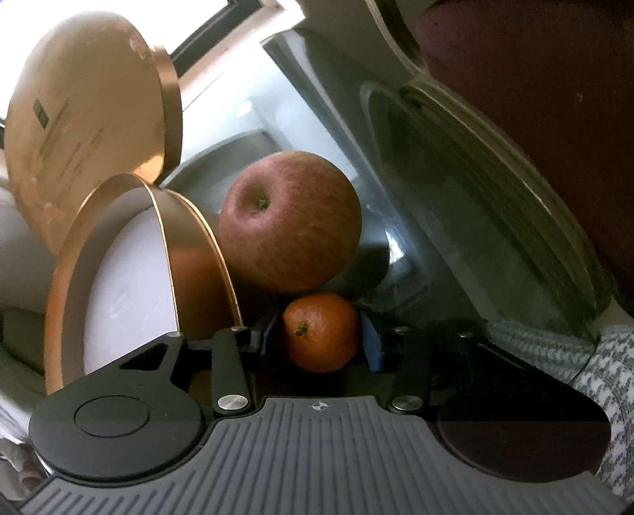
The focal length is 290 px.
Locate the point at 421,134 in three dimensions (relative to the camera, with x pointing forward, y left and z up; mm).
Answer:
(198, -71, 92)

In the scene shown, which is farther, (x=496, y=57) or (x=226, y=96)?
(x=226, y=96)

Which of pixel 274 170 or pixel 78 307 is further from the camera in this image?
pixel 78 307

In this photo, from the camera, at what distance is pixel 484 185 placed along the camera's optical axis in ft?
0.567

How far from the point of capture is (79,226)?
25.5cm

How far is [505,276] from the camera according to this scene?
146 mm

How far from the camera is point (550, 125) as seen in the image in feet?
0.468

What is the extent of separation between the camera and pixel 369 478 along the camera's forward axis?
3.9 cm

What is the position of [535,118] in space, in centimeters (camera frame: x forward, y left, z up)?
(15.1, -14.8, 9.8)

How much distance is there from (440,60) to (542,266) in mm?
197

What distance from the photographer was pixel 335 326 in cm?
12.0

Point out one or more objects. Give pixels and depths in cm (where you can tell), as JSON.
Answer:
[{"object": "glass tabletop", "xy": [475, 197]}, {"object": "red apple", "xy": [289, 221], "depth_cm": 12.7}]

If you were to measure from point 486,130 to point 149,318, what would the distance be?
316 millimetres

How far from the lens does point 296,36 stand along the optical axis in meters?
0.298

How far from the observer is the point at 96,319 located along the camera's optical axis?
0.284 meters

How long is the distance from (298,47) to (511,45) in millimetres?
235

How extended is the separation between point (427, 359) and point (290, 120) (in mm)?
232

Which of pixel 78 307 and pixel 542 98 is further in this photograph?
pixel 78 307
